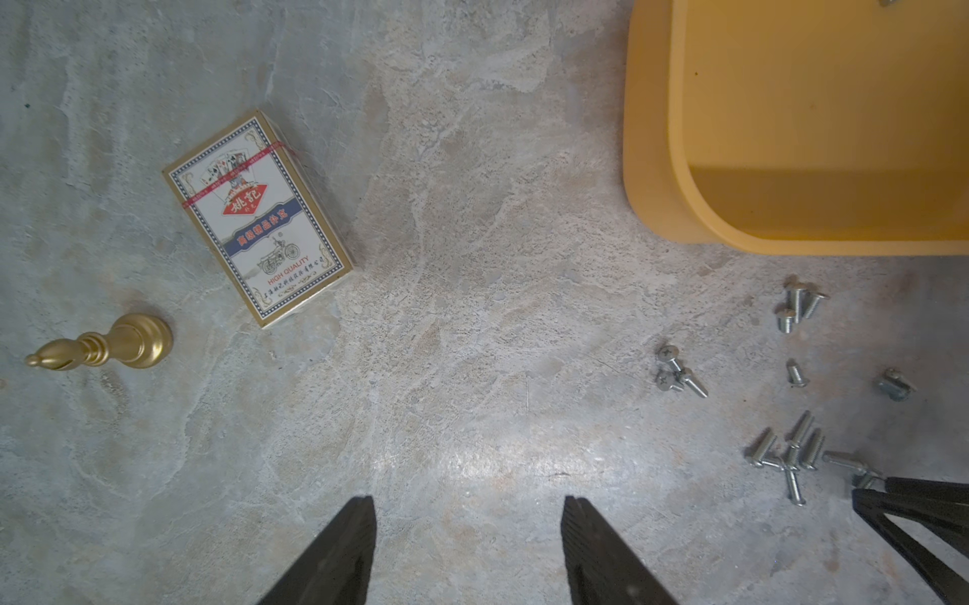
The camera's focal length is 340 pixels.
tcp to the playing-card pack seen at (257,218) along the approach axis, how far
Approx. 11.1 cm.

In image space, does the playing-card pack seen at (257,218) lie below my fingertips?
No.

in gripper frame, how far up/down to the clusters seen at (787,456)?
8.6 cm down.

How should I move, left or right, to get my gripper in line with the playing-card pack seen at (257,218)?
Left.

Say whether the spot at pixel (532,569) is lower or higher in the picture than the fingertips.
Lower.

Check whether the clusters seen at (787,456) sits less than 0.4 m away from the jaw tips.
yes

